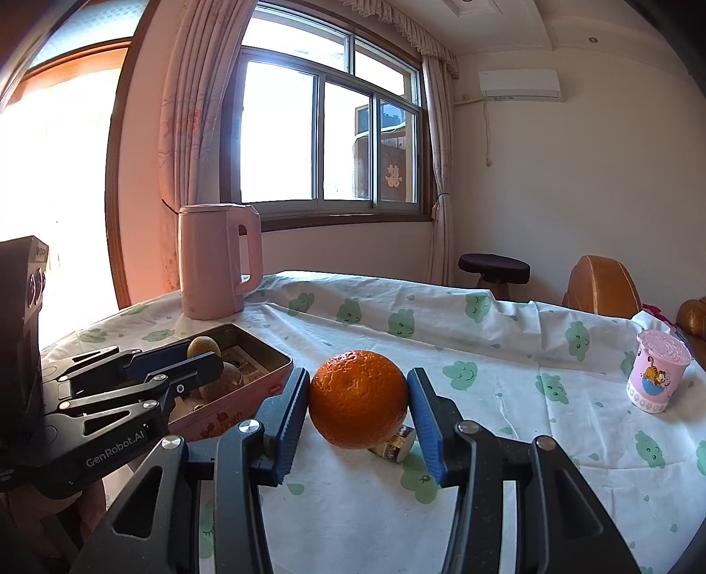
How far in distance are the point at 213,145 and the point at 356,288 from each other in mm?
1019

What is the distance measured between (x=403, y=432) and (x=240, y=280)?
0.434m

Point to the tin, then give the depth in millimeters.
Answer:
(269, 380), 239 millimeters

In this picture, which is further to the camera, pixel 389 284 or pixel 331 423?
pixel 389 284

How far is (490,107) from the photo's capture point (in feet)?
5.907

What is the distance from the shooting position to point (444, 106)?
1.851m

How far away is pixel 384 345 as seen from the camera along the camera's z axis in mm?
383

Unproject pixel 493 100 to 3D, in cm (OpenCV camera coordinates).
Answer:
(128.3, -190.4, 175.7)

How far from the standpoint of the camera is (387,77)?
1727 millimetres

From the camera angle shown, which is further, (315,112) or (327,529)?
(315,112)

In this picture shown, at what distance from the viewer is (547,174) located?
5.509ft

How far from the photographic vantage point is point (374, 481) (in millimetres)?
179

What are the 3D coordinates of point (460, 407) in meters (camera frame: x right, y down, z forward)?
(0.109, 0.108, 0.254)

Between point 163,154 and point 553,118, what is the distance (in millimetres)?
2753

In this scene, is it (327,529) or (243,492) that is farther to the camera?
(327,529)

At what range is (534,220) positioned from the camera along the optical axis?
6.228 ft

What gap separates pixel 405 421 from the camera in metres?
0.241

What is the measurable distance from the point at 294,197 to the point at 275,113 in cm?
52.3
